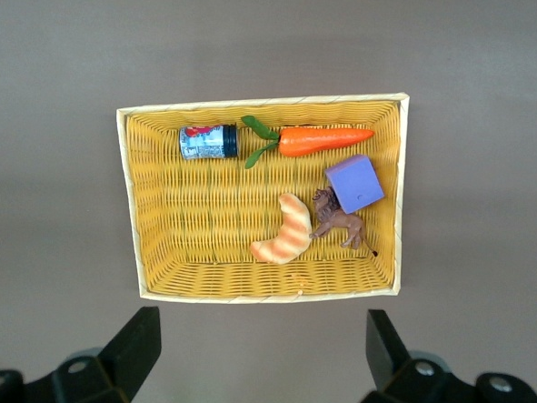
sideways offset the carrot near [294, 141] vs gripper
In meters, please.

right 0.021 meters

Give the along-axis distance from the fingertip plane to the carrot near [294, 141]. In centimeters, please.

34.9 centimeters

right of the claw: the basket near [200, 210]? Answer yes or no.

no

